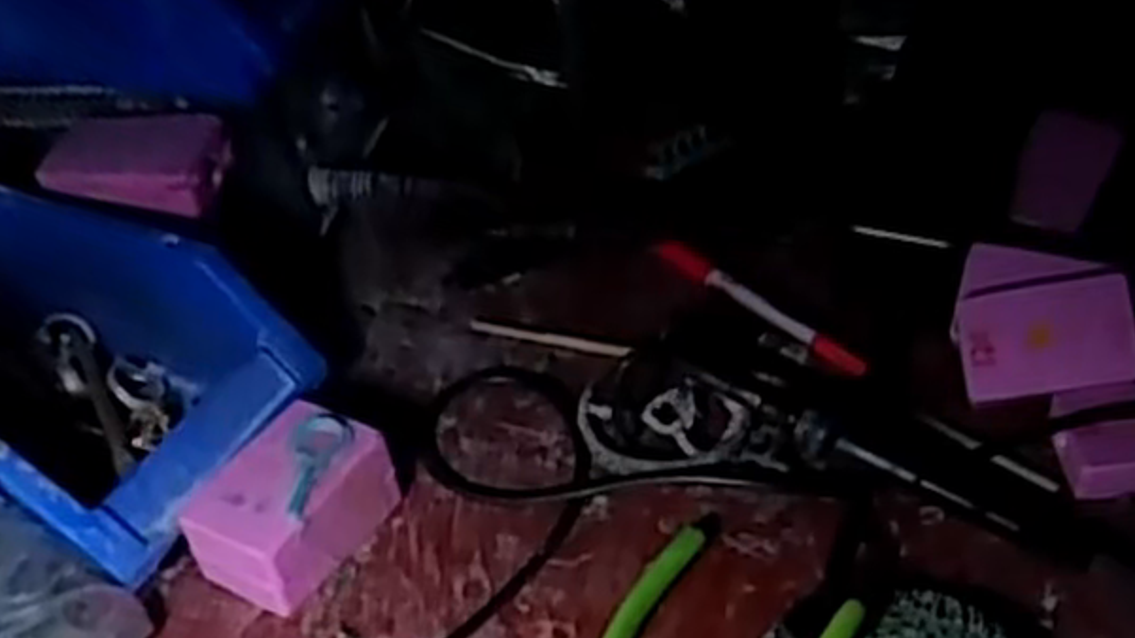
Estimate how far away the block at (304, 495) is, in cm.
50.6
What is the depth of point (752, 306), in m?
0.59
